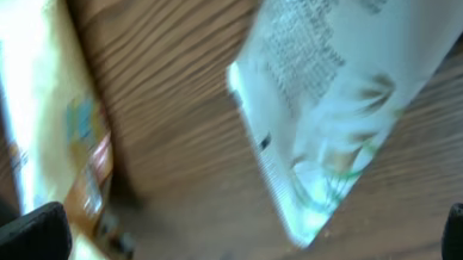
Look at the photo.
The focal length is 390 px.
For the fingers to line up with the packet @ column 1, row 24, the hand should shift 0.118m left.
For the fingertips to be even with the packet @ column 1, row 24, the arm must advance 0.101m.
